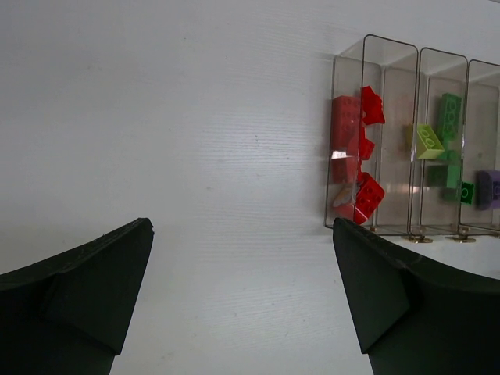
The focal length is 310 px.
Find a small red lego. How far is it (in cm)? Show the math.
Position in the image: (370, 101)
Opposite edges: (362, 105), (382, 104)
Size in pixels = sqrt((382 - 362)^2 + (105 - 104)^2) = 20 px
Actual size ≈ 2.6 cm
Distance from the camera = focal length * actual size / size in pixels = 310 * 2.6 / 20 = 40.3 cm
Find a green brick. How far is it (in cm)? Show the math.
Position in the image: (450, 107)
Opposite edges: (446, 139), (452, 94)
Size in pixels = sqrt((452 - 446)^2 + (139 - 94)^2) = 45 px
Actual size ≈ 6.8 cm
Distance from the camera = focal length * actual size / size in pixels = 310 * 6.8 / 45 = 46.8 cm
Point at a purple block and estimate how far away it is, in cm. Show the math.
Position in the image: (488, 179)
Opposite edges: (488, 170), (488, 208)
Size in pixels = 208 - 170 = 38 px
Actual size ≈ 5.9 cm
Distance from the camera = focal length * actual size / size in pixels = 310 * 5.9 / 38 = 48.1 cm
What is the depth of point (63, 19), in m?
0.30
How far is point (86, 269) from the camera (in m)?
0.09
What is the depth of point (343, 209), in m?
0.36
